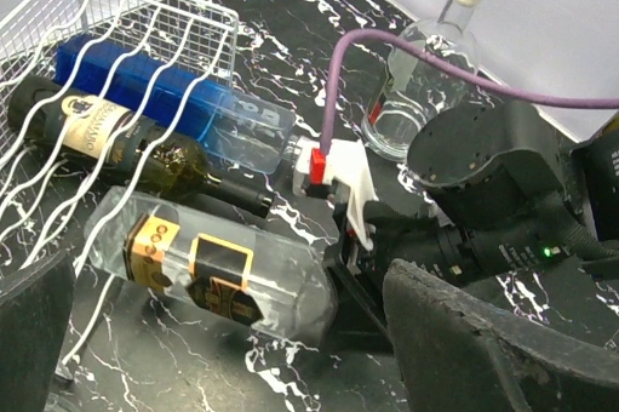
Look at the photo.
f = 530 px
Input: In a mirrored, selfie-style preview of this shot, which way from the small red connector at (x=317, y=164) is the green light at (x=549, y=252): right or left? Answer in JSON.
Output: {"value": "left"}
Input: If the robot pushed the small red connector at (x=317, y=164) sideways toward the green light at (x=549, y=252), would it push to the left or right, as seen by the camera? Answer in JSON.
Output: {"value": "right"}
